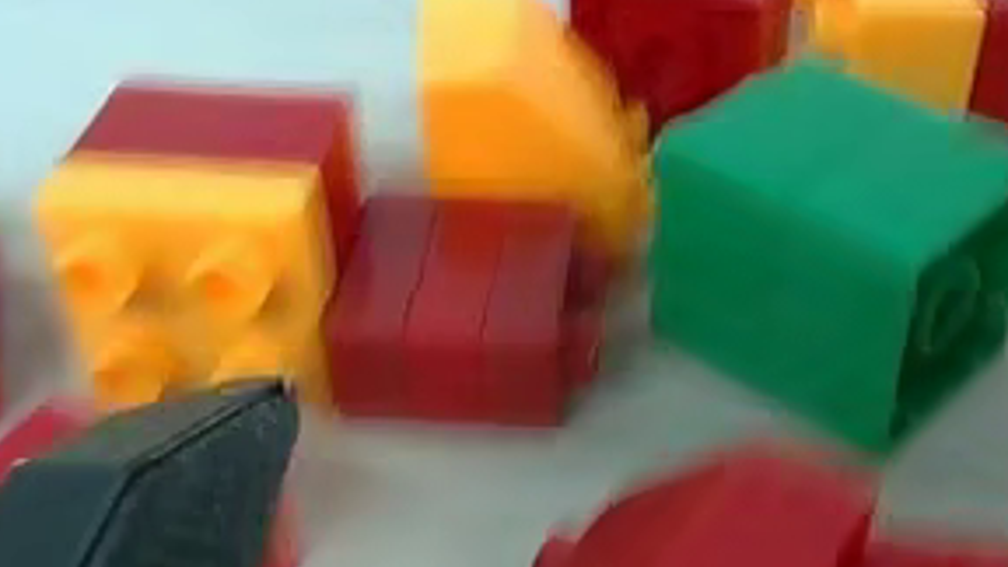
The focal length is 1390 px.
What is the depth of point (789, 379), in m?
0.186
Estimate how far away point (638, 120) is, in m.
0.219
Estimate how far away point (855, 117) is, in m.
0.188
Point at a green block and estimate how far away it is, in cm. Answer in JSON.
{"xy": [841, 246], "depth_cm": 17.0}
